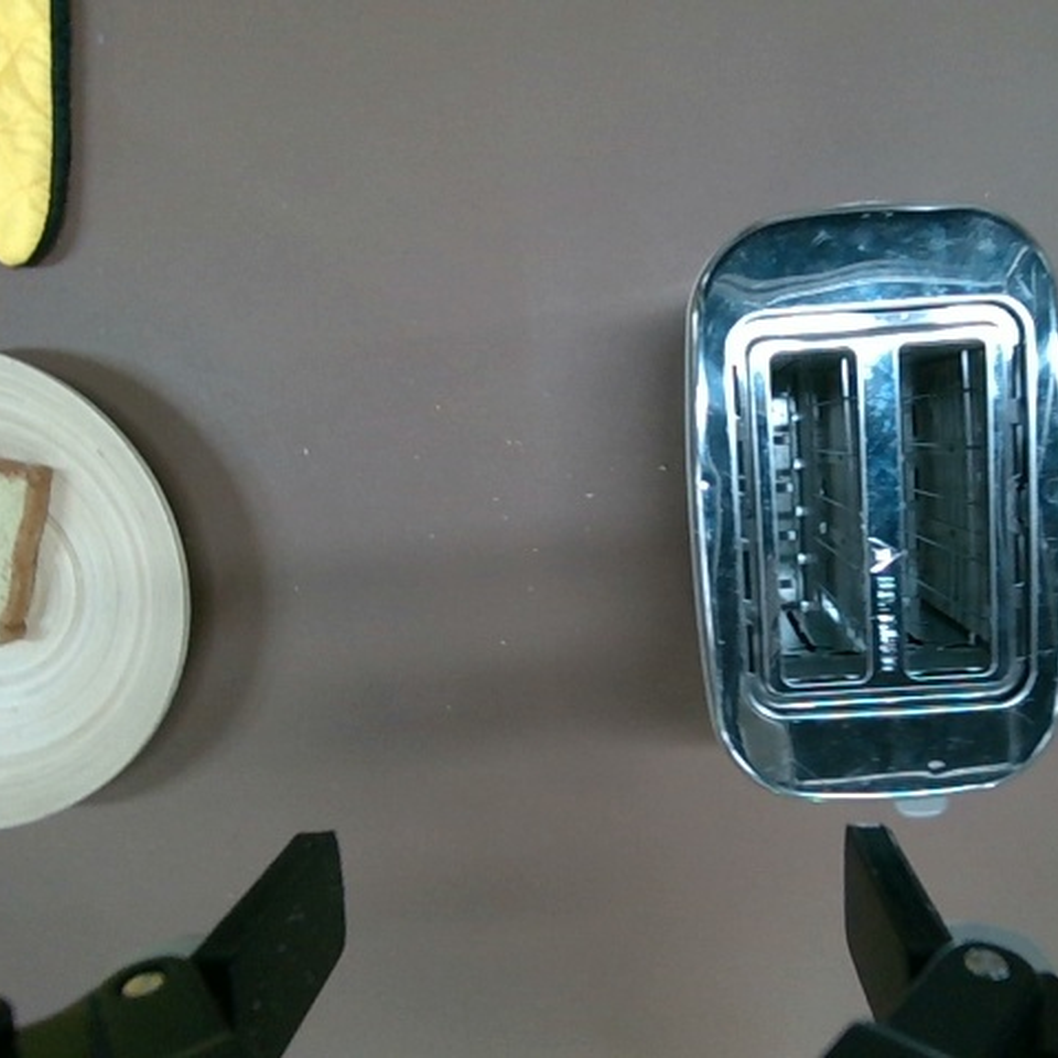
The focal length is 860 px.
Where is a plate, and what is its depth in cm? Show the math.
Pixel: (51, 710)
Endpoints: (65, 384), (65, 807)
Span in pixels = 807 − 384 = 423 px
Real span ≈ 26.8 cm
Distance from the camera = focal length × real span ÷ span in pixels = 860 × 26.8 ÷ 423 = 54.5 cm
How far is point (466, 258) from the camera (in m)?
0.518
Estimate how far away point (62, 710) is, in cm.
54.4
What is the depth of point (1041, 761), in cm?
54.3
